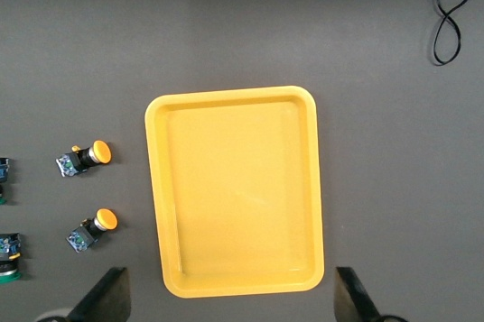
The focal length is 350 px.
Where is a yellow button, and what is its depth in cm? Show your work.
Position in the image: (106, 217)
Edges: (98, 210), (115, 227)
Apparent size = sqrt((115 - 98)^2 + (227 - 210)^2) = 24 px
Actual size: about 3.8 cm
Distance from the camera = focal length * actual size / apparent size = 350 * 3.8 / 24 = 55.4 cm
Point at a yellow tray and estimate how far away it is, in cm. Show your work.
Position in the image: (234, 166)
Edges: (228, 90), (242, 293)
Apparent size = sqrt((242 - 228)^2 + (293 - 90)^2) = 203 px
Actual size: about 32.9 cm
Distance from the camera = focal length * actual size / apparent size = 350 * 32.9 / 203 = 56.7 cm
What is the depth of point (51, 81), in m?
0.57
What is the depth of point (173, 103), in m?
0.55
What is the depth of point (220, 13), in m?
0.55
